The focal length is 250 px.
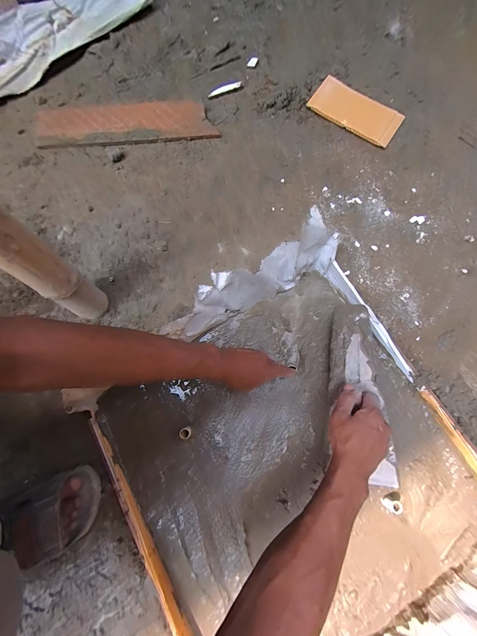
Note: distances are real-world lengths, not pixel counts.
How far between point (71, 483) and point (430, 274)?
30.78 inches

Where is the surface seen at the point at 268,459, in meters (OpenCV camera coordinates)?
(0.053, 0.257, 0.457)

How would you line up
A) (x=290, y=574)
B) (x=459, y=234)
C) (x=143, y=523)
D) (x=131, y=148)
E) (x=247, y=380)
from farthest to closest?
(x=131, y=148)
(x=459, y=234)
(x=143, y=523)
(x=247, y=380)
(x=290, y=574)

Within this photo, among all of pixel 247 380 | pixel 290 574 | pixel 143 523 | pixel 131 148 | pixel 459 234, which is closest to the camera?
pixel 290 574

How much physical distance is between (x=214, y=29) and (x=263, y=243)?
616mm

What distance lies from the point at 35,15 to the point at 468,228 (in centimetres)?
113.0

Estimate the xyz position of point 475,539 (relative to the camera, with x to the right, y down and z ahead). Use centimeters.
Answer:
(39.9, 37.2, 42.4)

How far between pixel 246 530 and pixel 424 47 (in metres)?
1.189

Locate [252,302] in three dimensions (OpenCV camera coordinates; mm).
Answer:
(28, -32, 514)

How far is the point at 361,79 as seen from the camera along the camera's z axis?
645mm

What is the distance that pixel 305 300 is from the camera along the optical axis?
52.7 cm

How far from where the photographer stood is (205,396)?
0.477m

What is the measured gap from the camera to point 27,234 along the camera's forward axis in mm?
313

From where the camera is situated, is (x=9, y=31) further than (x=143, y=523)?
Yes

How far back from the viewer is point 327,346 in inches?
19.39

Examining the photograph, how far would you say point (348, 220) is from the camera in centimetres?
56.3

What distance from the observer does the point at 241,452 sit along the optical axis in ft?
1.505

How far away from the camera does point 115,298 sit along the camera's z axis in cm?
51.4

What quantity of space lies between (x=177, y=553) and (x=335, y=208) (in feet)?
2.404

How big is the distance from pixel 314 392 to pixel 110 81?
0.904m

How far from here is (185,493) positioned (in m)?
0.445

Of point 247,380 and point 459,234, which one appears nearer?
point 247,380

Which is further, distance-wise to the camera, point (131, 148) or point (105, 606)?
point (131, 148)
